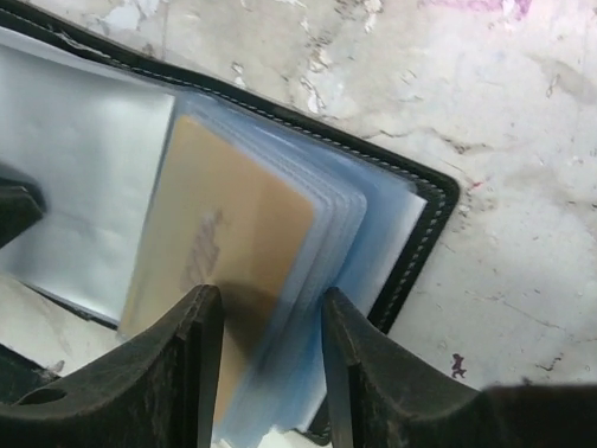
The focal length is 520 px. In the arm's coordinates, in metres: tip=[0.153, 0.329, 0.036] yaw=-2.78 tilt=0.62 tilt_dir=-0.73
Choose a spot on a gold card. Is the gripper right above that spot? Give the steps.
Gold card: at (225, 223)
Going straight down, the gripper lands at: (269, 297)
Gap right in the image ≈ -0.013 m
Gap up in the image ≈ 0.021 m
Image right, in the arm's axes = (cos(yaw), sin(yaw)) = (cos(-2.78), sin(-2.78)) = (-0.935, -0.354)
Image up, in the arm's axes = (-sin(yaw), cos(yaw)) = (0.354, -0.935)
Move = gap right × image right + gap up × image up = -0.013 × (-0.935, -0.354) + 0.021 × (0.354, -0.935) = (0.020, -0.015) m
Target = tip + move = (0.153, 0.329) + (0.020, -0.015) = (0.173, 0.314) m
Length of the move = √(0.020² + (-0.015)²) = 0.025 m
Lined up (within 0.02 m)? 0.025 ≥ 0.02, so no
